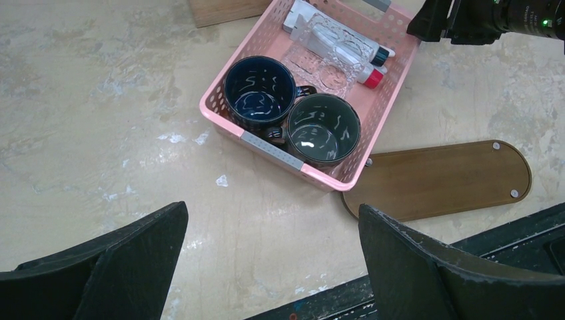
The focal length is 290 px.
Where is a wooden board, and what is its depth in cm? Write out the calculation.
Position in the image: (426, 183)
Edge pixels: (432, 147), (440, 215)
Apparent size = sqrt((440 - 432)^2 + (215 - 147)^2) = 68 px
True size ≈ 10.0 cm
Distance = focal length * true size / apparent size = 290 * 10.0 / 68 = 42.6 cm
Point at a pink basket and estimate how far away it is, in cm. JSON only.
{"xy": [267, 41], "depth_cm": 44.1}
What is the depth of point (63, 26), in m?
0.434
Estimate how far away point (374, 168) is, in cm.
41.0
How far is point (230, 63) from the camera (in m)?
0.359
